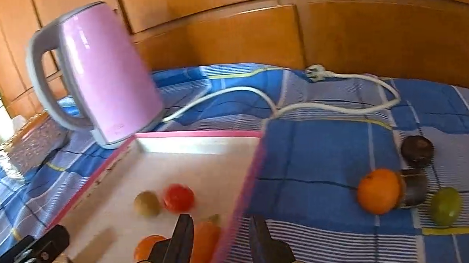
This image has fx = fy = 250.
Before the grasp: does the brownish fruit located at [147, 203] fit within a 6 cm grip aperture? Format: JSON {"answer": true}
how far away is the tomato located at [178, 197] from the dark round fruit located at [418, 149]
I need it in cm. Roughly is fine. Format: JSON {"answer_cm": 25}
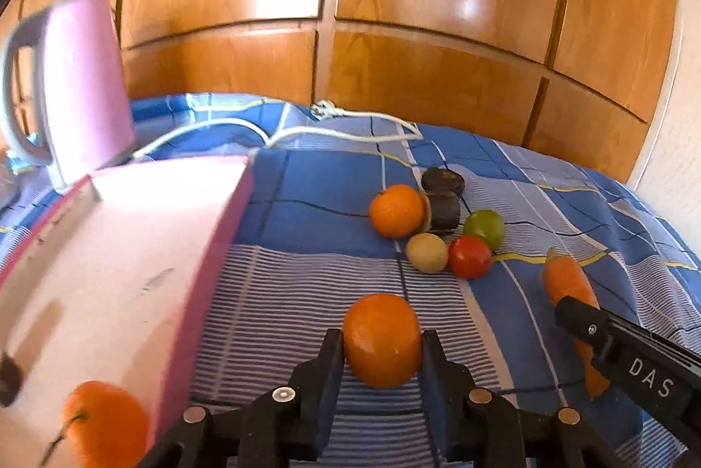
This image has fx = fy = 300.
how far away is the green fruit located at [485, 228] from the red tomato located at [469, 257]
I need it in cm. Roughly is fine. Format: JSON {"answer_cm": 3}
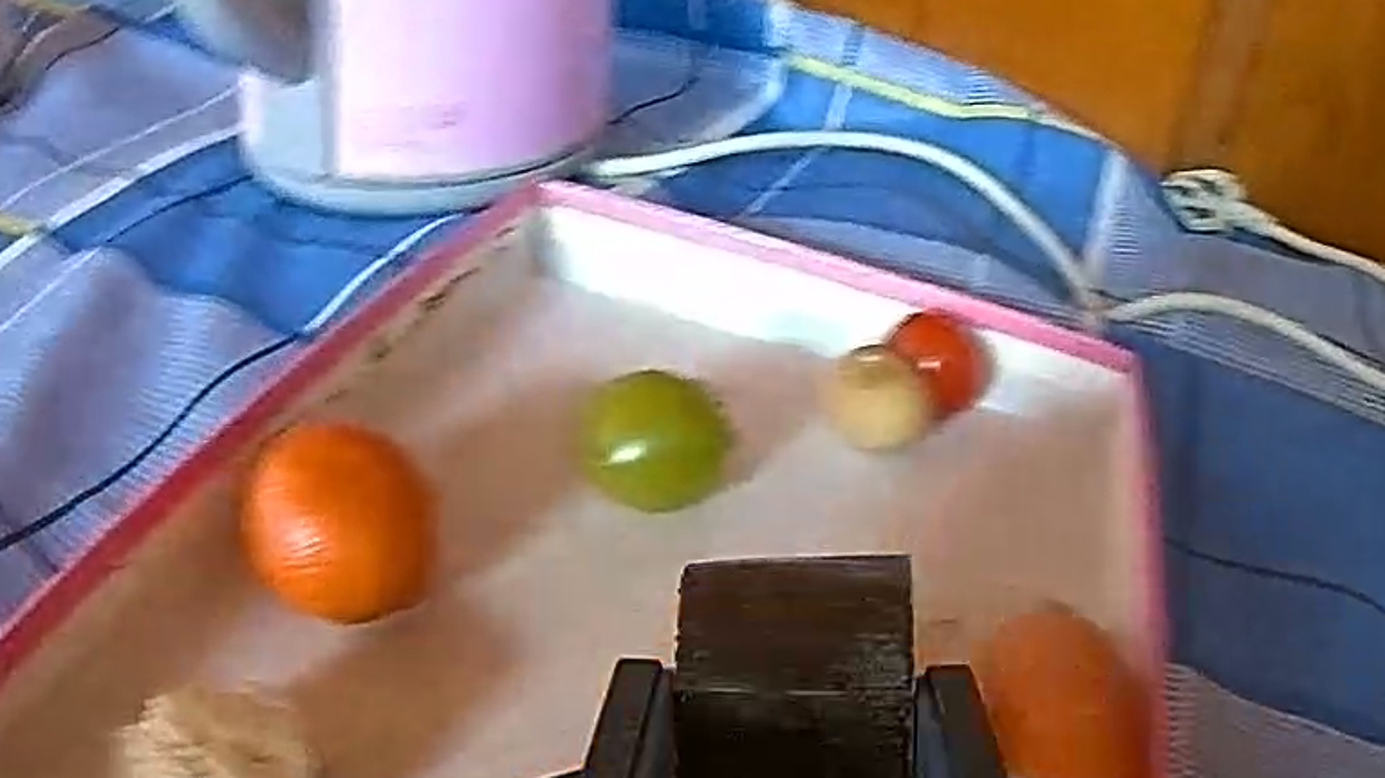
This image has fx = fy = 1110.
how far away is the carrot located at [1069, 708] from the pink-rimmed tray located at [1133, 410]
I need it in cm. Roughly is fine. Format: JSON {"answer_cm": 12}
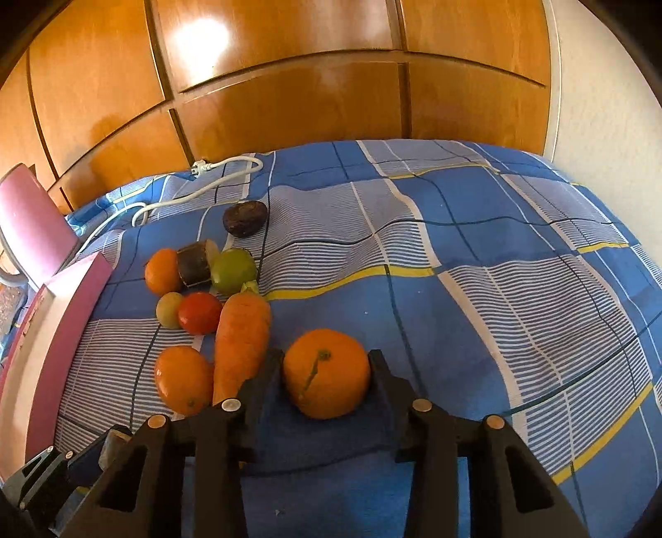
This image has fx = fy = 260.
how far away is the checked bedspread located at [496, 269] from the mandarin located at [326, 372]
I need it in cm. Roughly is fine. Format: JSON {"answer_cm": 14}
